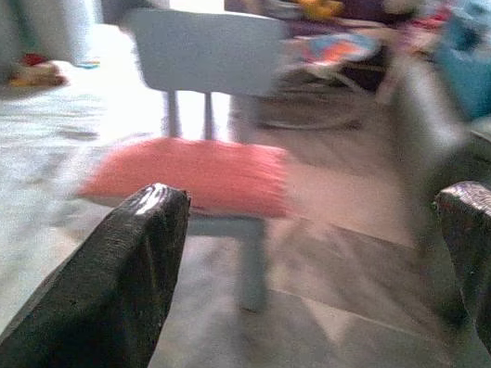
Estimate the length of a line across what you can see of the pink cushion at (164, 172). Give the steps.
Physical size ≈ 41.0 cm
Opposite edges: (98, 167), (284, 182)
Size in pixels = sqrt((284 - 98)^2 + (182 - 167)^2) = 187 px
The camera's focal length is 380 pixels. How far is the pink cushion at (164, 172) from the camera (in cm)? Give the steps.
Distance = focal length * physical size / size in pixels = 380 * 41.0 / 187 = 83.3 cm
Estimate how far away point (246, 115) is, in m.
0.96
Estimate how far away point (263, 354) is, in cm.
86.6
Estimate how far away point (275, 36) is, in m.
0.90
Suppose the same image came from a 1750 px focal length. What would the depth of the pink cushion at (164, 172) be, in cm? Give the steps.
Distance = focal length * physical size / size in pixels = 1750 * 41.0 / 187 = 383.7 cm
